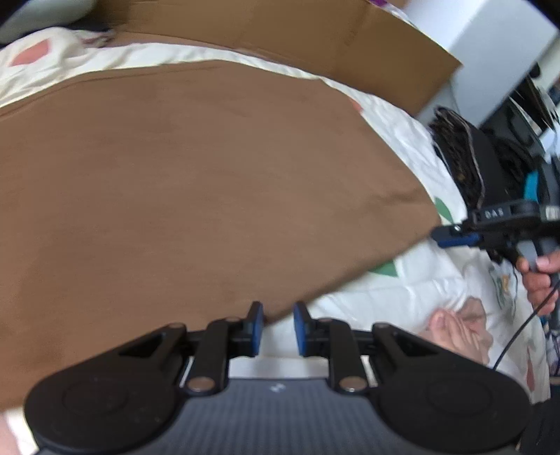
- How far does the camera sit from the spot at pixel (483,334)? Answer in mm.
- 226 mm.
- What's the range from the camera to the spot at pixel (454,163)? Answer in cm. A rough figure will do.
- 41 cm.
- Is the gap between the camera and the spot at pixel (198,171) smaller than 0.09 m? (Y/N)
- N.
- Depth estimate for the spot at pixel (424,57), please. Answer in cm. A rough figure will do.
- 36 cm.
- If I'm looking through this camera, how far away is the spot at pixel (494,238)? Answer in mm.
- 207 mm.
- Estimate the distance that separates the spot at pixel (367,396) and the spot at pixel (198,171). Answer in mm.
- 208 mm.
